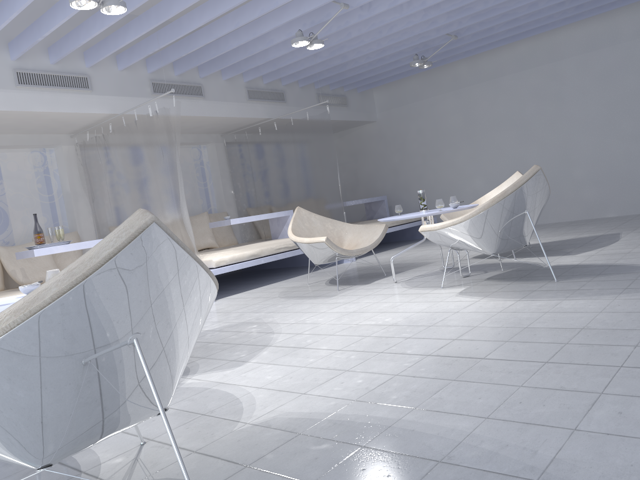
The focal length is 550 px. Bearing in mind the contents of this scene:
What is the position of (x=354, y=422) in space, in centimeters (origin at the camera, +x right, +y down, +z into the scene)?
(11, 59, 179)

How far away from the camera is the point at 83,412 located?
1270 mm

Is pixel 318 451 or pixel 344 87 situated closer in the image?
pixel 318 451

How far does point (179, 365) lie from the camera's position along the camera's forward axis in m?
1.52

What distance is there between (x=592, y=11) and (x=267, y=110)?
413 cm

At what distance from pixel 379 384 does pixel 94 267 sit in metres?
1.30

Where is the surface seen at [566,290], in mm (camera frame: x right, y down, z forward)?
(1441, 294, 3239)

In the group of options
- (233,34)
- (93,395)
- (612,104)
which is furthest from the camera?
(612,104)

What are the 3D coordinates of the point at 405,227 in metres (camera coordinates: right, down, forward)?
(1.19, -0.18, 7.74)

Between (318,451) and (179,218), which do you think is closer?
(318,451)

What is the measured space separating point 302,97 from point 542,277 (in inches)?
199

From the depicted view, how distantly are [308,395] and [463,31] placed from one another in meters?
5.67

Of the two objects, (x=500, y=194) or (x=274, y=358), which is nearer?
(x=274, y=358)

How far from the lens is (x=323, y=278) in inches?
222

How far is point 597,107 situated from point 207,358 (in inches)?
249

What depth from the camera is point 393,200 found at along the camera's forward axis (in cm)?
931

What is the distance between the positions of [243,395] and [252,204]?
18.6ft

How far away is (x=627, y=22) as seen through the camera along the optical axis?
677 centimetres

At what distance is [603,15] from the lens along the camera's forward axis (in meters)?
6.92

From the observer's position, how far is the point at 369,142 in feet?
31.0

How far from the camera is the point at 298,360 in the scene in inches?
104

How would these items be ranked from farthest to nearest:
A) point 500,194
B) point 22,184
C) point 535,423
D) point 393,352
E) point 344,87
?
1. point 344,87
2. point 22,184
3. point 500,194
4. point 393,352
5. point 535,423

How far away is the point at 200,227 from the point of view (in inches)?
292
